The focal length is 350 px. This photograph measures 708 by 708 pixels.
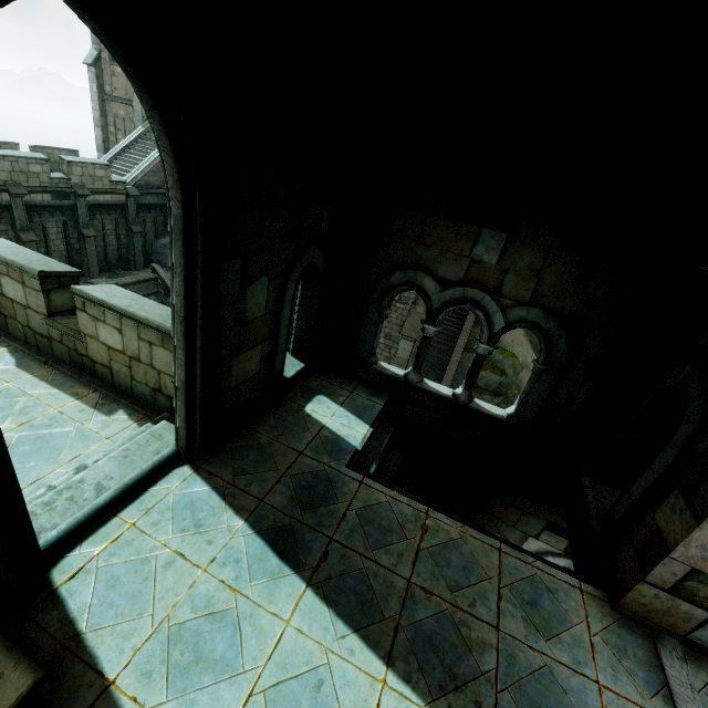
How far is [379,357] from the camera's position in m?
20.5

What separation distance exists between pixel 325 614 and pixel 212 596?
106cm

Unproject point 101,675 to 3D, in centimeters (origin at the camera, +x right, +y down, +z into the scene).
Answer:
(-190, 242, 266)

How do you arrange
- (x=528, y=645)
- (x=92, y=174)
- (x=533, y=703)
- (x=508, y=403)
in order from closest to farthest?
(x=533, y=703) < (x=528, y=645) < (x=92, y=174) < (x=508, y=403)

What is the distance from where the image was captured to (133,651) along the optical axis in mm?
2822

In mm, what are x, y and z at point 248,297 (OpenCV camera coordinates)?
(-1279, -690, 4285)

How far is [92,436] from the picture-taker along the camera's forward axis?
16.2 feet

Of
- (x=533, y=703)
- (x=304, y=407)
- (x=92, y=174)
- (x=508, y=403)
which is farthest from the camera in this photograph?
(x=508, y=403)

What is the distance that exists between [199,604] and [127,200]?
24.0 m

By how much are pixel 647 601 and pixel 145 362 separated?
270 inches

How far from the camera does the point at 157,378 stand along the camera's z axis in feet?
17.3

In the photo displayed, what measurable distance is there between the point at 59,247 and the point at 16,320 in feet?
54.1

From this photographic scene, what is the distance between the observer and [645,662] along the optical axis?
11.7ft

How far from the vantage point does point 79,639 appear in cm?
281

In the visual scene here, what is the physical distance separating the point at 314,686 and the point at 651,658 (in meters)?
3.46

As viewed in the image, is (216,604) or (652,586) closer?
(216,604)

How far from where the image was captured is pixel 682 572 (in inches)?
138

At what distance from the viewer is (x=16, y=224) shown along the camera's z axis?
16.4m

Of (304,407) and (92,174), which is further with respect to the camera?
(92,174)

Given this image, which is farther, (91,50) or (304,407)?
(91,50)

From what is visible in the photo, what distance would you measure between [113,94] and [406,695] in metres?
35.6

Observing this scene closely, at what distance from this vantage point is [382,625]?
11.0ft

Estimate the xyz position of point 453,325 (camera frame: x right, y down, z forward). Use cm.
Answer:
(664, -189, 2373)
